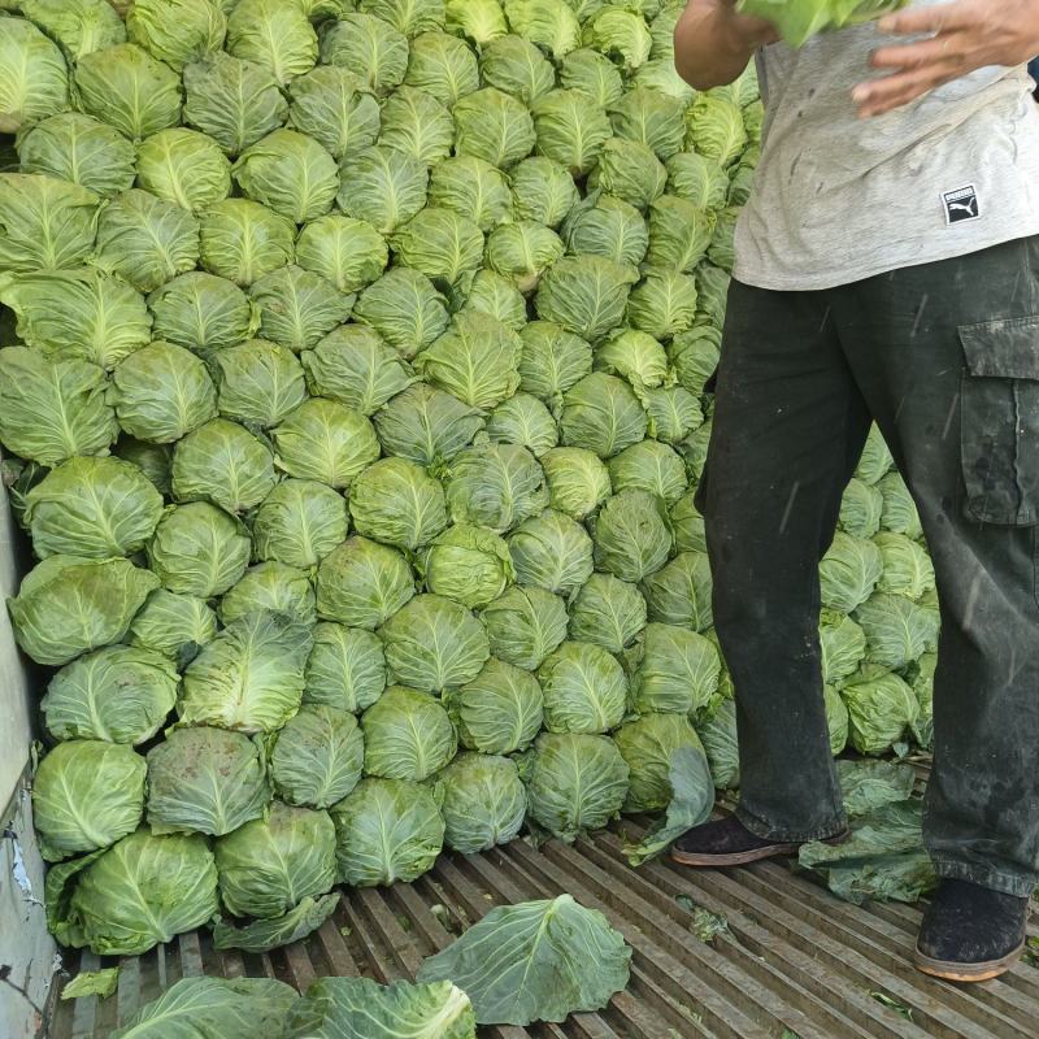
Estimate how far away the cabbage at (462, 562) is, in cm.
325.0
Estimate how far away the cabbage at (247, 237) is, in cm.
312.3
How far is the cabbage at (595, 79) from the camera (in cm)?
373.2
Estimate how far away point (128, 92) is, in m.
3.010
